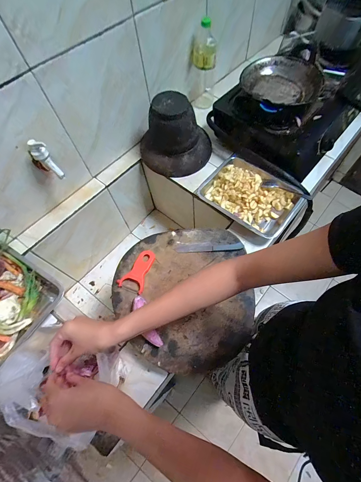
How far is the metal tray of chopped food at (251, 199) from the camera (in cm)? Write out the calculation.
Edges: (211, 173), (287, 225)
True size: about 28.5 cm
Size in pixels = sqrt((287 - 211)^2 + (225 - 173)^2) = 92 px
Focal length: about 220 px
Depth = focal length * true size / size in pixels = 220 * 28.5 / 92 = 68.2 cm
